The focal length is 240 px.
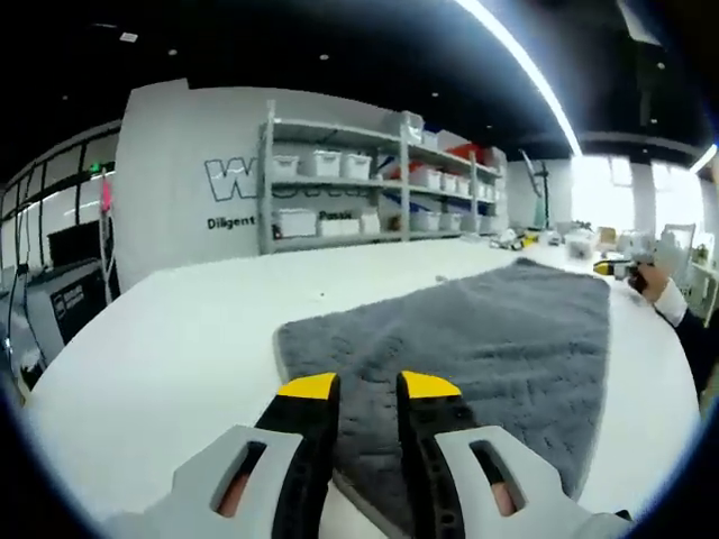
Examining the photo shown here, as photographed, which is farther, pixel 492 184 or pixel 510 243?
pixel 492 184

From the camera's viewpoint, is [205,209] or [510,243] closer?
[510,243]

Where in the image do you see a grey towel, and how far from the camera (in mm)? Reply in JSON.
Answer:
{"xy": [483, 326], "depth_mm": 258}

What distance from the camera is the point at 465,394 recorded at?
147 millimetres

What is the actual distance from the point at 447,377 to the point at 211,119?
2.941 metres

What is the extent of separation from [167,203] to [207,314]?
2353mm

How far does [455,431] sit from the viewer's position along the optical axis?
6.3cm

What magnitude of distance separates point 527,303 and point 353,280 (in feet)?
1.177

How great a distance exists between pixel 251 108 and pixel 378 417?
3.027 meters

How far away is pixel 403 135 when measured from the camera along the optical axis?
2.437 meters

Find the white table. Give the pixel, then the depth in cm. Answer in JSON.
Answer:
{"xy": [169, 359], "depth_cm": 18.9}

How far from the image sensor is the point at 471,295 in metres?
0.359

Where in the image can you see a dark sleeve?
(691,326)

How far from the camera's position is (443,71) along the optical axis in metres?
2.033

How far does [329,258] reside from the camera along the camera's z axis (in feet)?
2.634

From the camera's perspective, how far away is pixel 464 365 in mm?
185

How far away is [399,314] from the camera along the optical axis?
299 millimetres

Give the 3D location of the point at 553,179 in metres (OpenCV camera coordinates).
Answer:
(4.438, -2.113, 3.984)

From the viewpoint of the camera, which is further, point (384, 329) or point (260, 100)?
point (260, 100)

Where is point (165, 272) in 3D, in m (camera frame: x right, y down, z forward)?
(-0.702, 0.011, 0.628)
